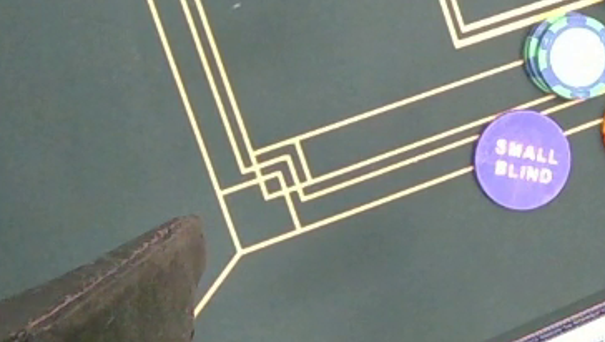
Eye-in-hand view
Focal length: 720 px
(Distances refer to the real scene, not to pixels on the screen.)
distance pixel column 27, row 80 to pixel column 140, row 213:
7.2 centimeters
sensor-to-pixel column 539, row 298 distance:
33.5 centimeters
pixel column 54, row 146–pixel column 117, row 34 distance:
5.4 centimeters
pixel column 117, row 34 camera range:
32.4 centimeters
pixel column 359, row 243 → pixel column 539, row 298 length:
9.1 centimeters
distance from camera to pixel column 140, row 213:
33.1 centimeters
